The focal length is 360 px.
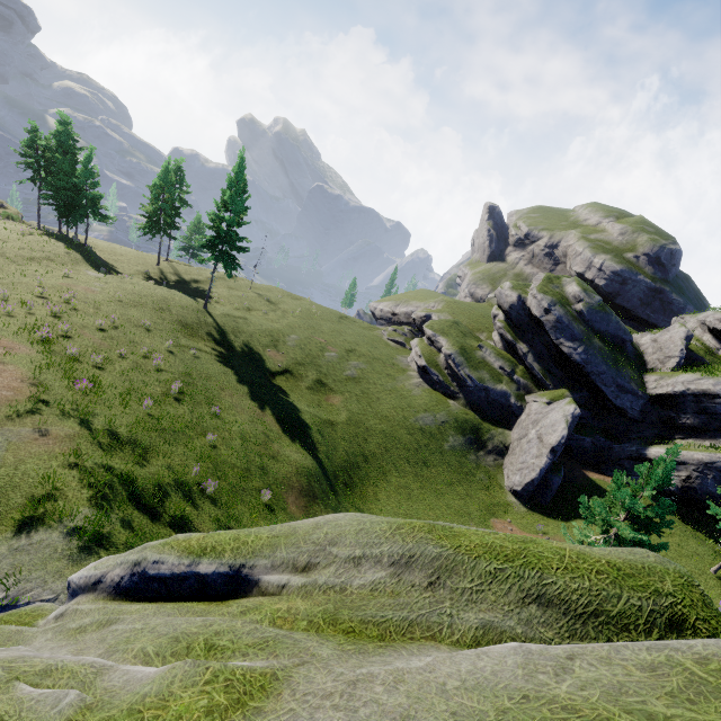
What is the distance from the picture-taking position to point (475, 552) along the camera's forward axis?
2990 millimetres

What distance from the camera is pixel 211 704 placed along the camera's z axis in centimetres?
207

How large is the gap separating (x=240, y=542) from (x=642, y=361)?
42930 mm

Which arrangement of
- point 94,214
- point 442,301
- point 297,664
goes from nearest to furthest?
point 297,664, point 94,214, point 442,301

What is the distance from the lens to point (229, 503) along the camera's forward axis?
1612cm

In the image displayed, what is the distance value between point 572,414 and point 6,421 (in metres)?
34.9

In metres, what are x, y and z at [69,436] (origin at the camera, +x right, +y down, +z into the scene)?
(-10.79, 2.82, 13.36)

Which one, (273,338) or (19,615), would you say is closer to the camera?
(19,615)

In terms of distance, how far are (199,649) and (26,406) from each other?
16006 millimetres

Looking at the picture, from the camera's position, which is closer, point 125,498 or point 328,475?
point 125,498

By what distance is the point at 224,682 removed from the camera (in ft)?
7.23

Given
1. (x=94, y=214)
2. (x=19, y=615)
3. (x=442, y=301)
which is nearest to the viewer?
(x=19, y=615)

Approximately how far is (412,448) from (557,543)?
29352mm

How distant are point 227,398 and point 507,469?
24.8 metres

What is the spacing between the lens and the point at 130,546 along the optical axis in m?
10.5

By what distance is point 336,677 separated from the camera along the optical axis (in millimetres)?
2119

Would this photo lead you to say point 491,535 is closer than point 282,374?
Yes

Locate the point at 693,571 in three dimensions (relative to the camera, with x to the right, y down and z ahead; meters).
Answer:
(21.46, 13.61, 23.23)

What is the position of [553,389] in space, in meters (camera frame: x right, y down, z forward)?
(19.73, 2.93, 36.81)

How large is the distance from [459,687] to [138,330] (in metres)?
30.7

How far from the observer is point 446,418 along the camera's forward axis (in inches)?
1384

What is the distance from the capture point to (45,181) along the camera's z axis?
1676 inches

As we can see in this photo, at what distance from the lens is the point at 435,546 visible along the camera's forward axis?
309 cm
